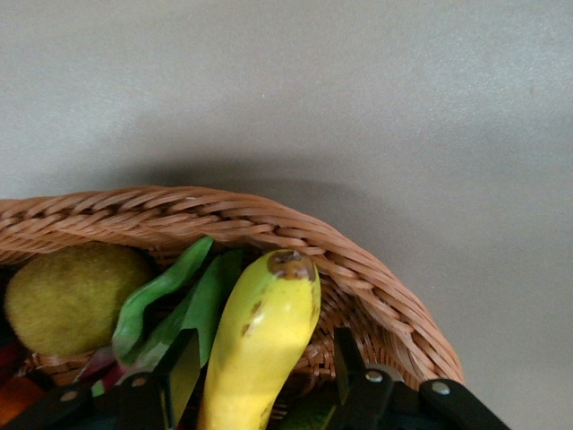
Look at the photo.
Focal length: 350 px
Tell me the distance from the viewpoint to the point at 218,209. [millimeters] Roughly 139 millimeters from the viewpoint.
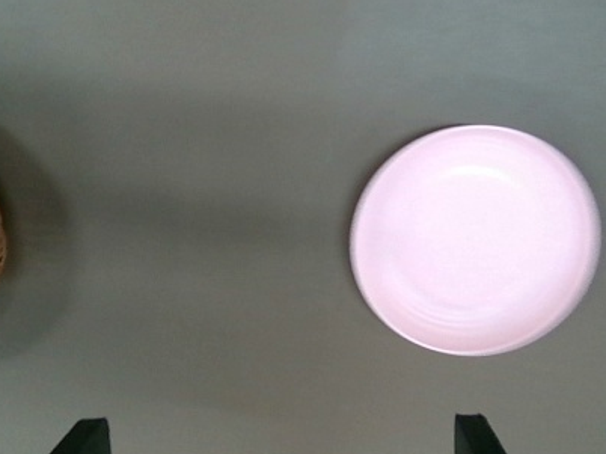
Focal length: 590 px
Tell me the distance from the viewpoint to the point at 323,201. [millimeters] Roughly 500 millimeters from the viewpoint.
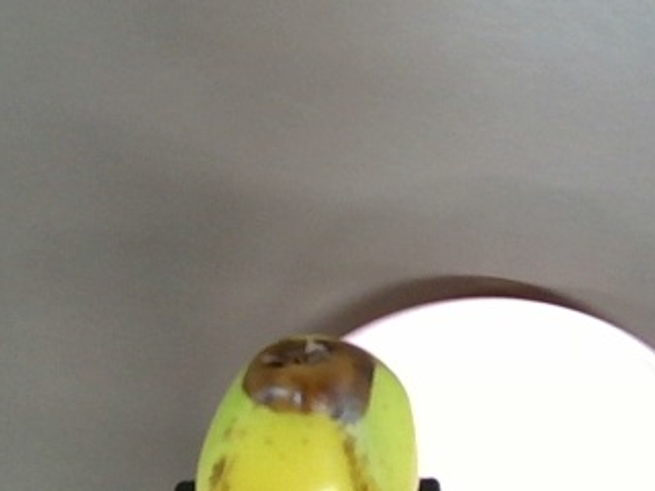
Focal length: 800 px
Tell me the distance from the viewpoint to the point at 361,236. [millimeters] Roughly 318 millimeters from the viewpoint.
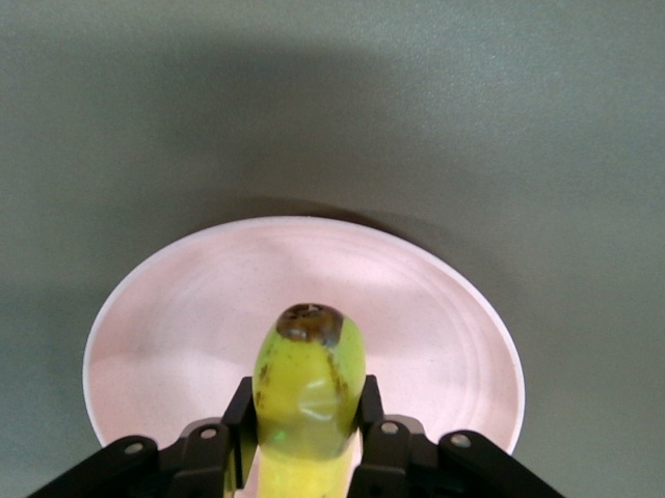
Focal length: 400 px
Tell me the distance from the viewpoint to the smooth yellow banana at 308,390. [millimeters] Roughly 122 millimeters from the viewpoint.
